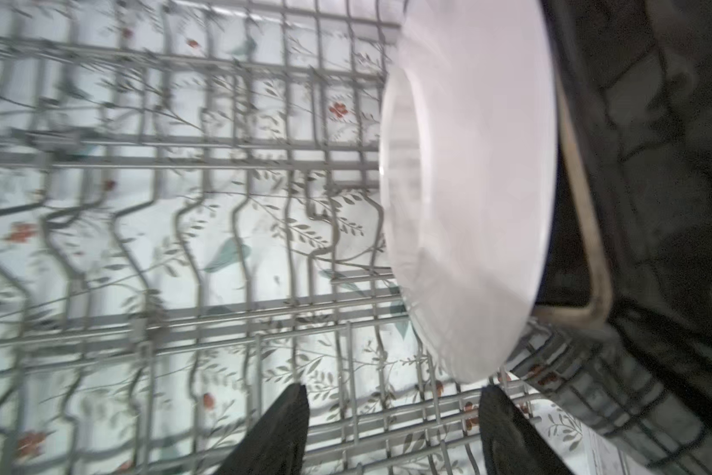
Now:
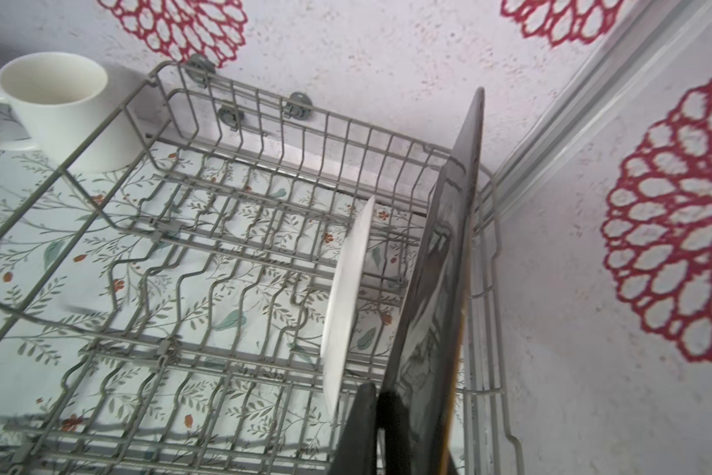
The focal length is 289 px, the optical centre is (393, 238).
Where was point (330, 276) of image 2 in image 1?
[355, 164]
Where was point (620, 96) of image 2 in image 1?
out of view
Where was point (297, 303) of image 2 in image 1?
[319, 214]
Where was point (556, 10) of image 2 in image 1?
out of view
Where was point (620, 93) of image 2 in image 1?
out of view
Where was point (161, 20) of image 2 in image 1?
out of view
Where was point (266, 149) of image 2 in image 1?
out of view
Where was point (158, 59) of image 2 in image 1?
out of view
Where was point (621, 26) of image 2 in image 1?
out of view
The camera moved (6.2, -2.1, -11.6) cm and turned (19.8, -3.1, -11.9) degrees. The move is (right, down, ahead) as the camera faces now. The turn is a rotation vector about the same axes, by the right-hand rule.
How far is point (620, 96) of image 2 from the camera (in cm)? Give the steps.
Same point in image 1: out of view, so can't triangulate
Depth by eye ≈ 29.2 cm
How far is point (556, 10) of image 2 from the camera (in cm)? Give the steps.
Same point in image 1: out of view, so can't triangulate
Depth by eye ≈ 28.1 cm
